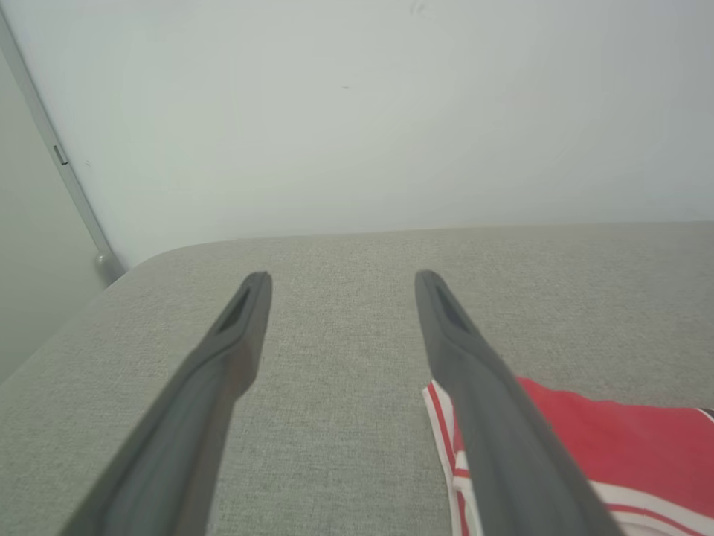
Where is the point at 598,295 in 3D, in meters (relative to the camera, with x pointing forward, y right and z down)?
(0.306, 0.206, 0.024)

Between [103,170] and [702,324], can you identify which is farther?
[103,170]

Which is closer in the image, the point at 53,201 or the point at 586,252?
the point at 586,252

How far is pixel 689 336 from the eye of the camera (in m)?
0.26

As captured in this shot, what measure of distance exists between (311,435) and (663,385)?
0.23 m

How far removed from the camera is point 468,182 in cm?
62.5

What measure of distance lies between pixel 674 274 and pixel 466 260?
18.5 cm

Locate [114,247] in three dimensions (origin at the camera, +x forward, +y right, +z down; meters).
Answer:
(0.812, -0.548, -0.046)

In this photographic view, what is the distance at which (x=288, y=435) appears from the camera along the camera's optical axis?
0.751 feet

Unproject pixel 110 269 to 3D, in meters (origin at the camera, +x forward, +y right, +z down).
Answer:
(0.804, -0.550, 0.003)

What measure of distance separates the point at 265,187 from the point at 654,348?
61.3cm

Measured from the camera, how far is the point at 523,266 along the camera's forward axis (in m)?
0.36

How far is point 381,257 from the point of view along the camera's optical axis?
409 mm

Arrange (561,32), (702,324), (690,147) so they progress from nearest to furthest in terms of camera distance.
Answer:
(702,324) → (561,32) → (690,147)

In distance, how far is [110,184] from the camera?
720 mm

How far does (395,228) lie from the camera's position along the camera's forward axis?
69.0 cm

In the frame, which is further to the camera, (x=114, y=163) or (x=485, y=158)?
(x=114, y=163)

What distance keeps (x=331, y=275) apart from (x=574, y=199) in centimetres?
48.2

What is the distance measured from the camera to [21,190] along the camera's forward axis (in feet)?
1.99

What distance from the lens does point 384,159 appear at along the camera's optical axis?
62.2 cm

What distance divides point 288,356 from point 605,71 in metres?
0.59

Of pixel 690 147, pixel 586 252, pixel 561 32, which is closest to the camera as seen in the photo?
pixel 586 252

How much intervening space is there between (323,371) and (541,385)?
5.83 inches
